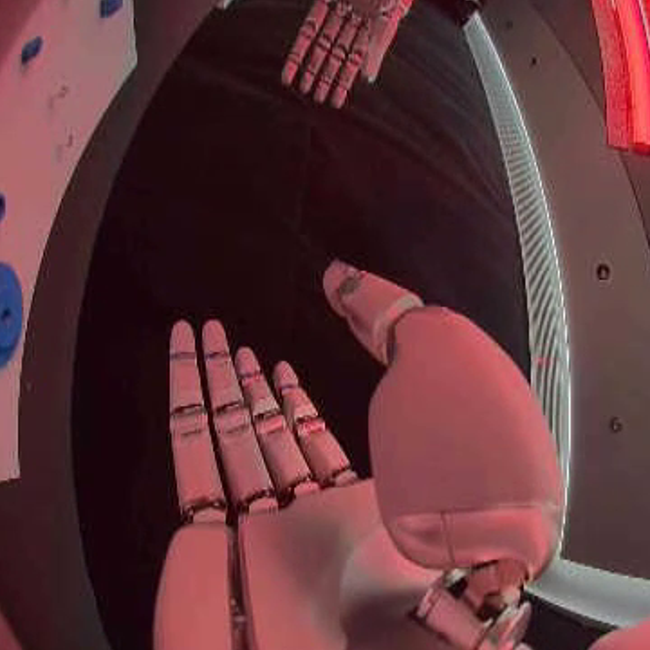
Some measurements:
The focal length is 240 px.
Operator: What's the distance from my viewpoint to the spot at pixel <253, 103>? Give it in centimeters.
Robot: It's about 67.1 centimeters away.
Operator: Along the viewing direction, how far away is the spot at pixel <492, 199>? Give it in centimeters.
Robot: Around 98.6 centimeters.
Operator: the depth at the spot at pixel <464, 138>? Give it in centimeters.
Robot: Its depth is about 101.5 centimeters.
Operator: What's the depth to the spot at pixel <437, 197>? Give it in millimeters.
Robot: Around 857 millimeters.
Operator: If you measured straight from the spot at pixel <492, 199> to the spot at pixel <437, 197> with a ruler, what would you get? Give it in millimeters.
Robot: roughly 426 millimeters
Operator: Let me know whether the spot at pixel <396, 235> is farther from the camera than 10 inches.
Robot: Yes.
